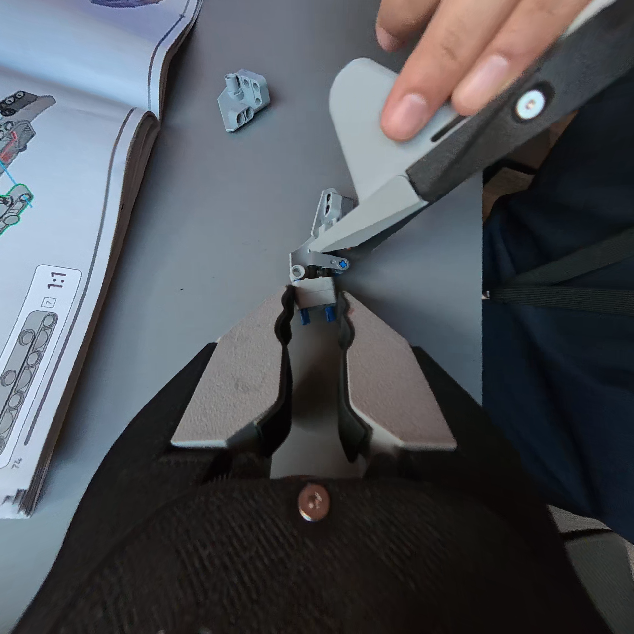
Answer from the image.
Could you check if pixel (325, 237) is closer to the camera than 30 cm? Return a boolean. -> True
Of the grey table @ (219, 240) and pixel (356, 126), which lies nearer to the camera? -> pixel (356, 126)
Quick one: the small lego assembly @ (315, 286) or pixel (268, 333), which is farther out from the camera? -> small lego assembly @ (315, 286)
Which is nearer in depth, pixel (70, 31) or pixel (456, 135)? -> pixel (456, 135)
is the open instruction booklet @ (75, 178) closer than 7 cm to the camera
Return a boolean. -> False
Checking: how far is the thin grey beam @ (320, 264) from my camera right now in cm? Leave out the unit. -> 14.6
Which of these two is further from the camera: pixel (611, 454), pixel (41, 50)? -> pixel (611, 454)
